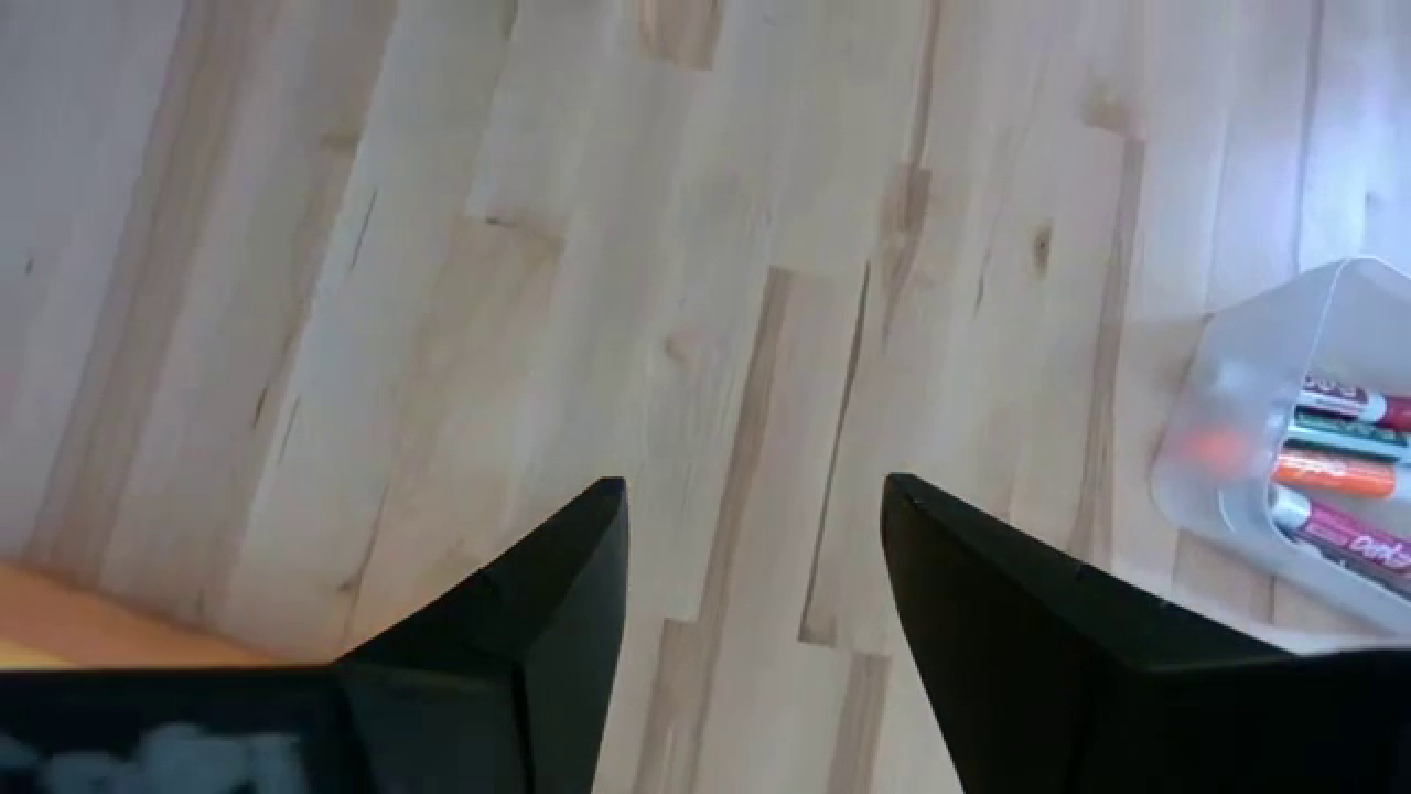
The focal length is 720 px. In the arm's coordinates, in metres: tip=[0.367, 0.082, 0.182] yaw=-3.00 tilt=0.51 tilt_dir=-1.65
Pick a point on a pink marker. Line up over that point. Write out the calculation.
Pink marker: at (1354, 543)
Spot straight below the gripper: (669, 501)
Offset right in the picture ≈ 0.323 m
Offset up in the picture ≈ -0.021 m
Picture right, in the arm's axes = (cos(yaw), sin(yaw)) = (cos(-3.00), sin(-3.00)) = (-0.990, -0.141)
Picture up, in the arm's axes = (-sin(yaw), cos(yaw)) = (0.141, -0.990)
Move = offset right × picture right + offset up × picture up = 0.323 × (-0.990, -0.141) + (-0.021) × (0.141, -0.990) = (-0.323, -0.025) m
New position = tip + move = (0.367, 0.082) + (-0.323, -0.025) = (0.044, 0.057) m
Length of the move = √((-0.323)² + (-0.025)²) = 0.324 m
Lined up to begin with (within 0.02 m)? 0.324 ≥ 0.02, so no
